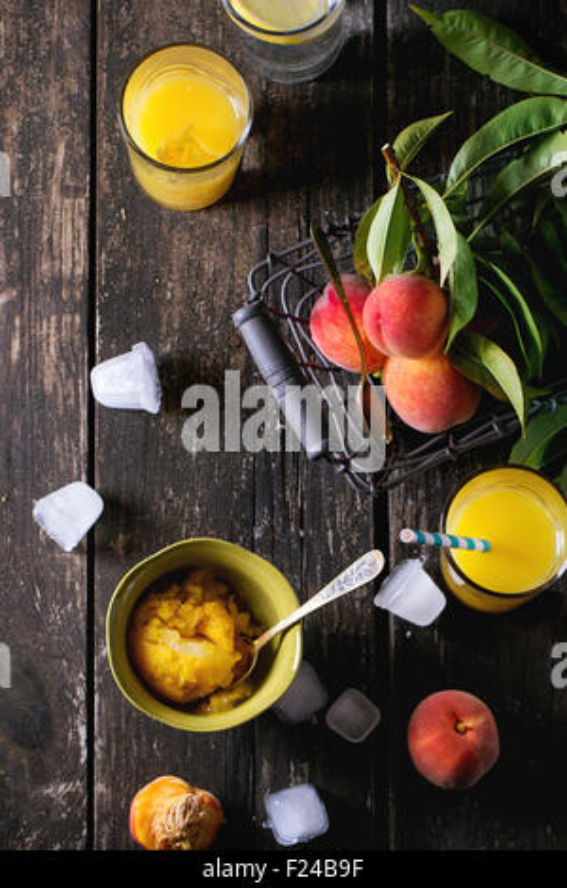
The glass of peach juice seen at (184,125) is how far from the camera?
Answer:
roughly 1095 millimetres
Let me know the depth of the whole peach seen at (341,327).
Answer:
roughly 1021 millimetres
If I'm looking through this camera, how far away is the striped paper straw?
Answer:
roughly 1022 millimetres
